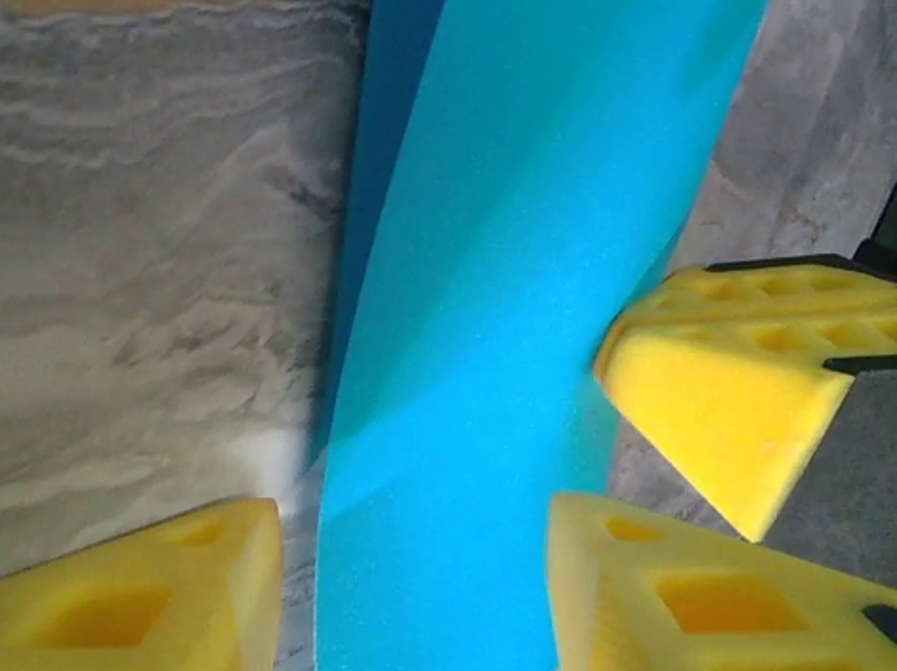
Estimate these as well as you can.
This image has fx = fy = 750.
What planar move lines the claw up with the paper located at (542, 178), no forward motion (mm)? Count right and down as positive.
19, -36
Estimate how much forward motion is left before the fingertips come level with the paper located at (542, 178). [mm]
31
